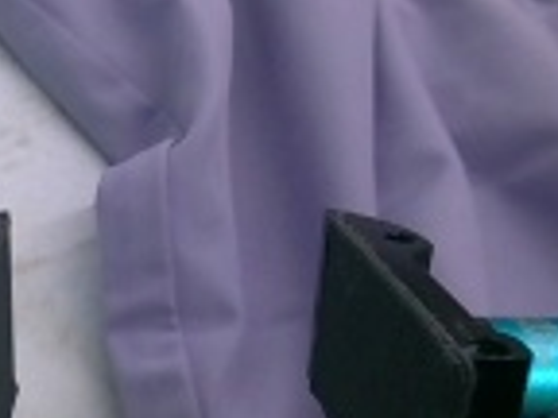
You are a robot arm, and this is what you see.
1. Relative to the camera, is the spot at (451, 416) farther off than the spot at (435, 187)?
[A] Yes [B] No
[B]
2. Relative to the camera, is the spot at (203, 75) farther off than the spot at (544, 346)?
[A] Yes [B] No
[A]
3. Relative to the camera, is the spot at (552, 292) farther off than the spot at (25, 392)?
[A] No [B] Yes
[B]
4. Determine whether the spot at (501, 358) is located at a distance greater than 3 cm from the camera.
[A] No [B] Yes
[B]
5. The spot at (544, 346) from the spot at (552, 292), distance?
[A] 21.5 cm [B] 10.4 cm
[B]
